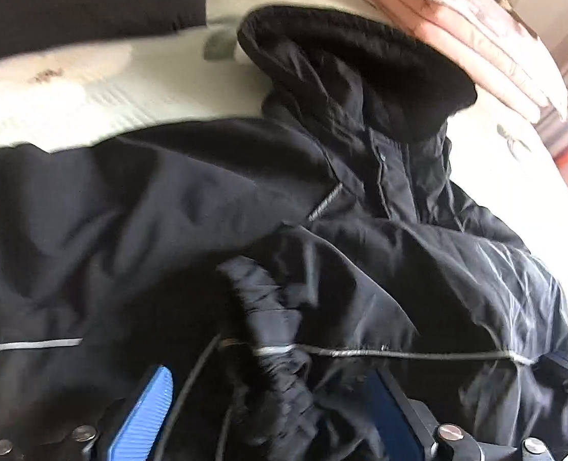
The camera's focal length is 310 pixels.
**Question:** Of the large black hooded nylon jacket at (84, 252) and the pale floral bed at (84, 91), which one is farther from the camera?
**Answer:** The pale floral bed is deeper.

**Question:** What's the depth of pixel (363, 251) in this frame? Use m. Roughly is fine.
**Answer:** Maybe 0.17 meters.

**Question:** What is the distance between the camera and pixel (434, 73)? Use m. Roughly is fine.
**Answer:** That's 0.30 meters.

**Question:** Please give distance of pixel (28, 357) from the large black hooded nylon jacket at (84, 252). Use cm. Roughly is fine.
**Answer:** My estimate is 6 centimeters.

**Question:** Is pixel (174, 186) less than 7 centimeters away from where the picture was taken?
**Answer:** no

